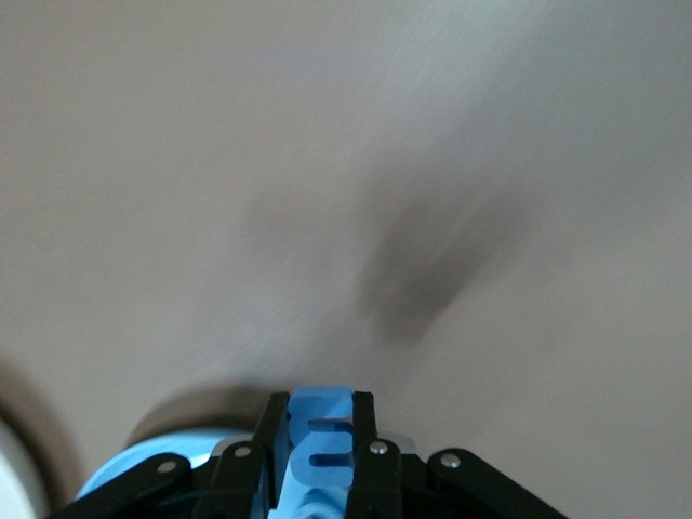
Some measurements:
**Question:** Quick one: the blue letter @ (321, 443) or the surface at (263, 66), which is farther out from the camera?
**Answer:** The surface at (263, 66).

